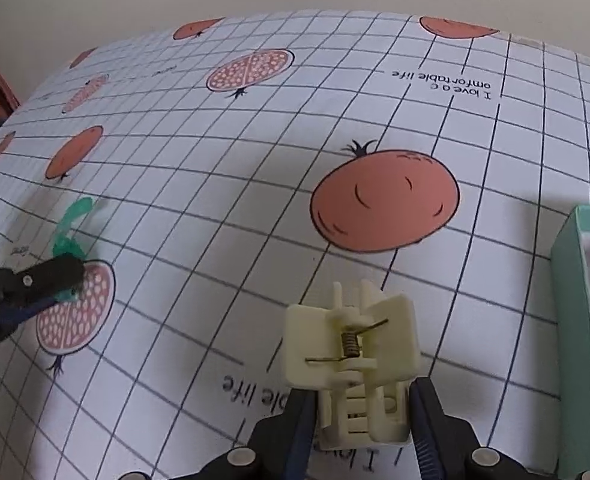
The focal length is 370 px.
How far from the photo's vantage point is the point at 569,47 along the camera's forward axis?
22.3cm

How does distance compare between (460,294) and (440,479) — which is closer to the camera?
(440,479)

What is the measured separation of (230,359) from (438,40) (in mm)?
247

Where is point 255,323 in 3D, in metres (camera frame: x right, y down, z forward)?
(-0.016, 0.032, 0.142)

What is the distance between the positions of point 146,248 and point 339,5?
0.884 feet

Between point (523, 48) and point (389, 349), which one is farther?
point (523, 48)

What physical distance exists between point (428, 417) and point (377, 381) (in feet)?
0.060

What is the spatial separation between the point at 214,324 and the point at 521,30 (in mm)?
324

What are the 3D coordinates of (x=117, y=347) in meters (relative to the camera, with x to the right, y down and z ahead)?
(-0.081, 0.045, 0.147)

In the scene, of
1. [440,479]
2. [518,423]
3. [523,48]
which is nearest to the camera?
[440,479]

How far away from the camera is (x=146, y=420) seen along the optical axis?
0.126 meters

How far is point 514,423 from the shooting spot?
98 millimetres

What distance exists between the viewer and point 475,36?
0.751 feet

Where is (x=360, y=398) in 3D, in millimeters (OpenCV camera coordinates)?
(19, 47, 101)

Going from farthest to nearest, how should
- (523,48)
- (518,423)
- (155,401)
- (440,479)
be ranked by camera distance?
(523,48)
(155,401)
(518,423)
(440,479)

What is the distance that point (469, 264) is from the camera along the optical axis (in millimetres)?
133

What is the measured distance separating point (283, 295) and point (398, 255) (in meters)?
0.049

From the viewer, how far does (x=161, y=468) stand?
0.373 feet

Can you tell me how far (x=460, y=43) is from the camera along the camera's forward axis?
223mm

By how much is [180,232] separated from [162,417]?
0.285 ft

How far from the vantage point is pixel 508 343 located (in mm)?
113

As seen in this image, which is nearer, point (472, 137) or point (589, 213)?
point (589, 213)

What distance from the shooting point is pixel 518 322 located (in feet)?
0.381
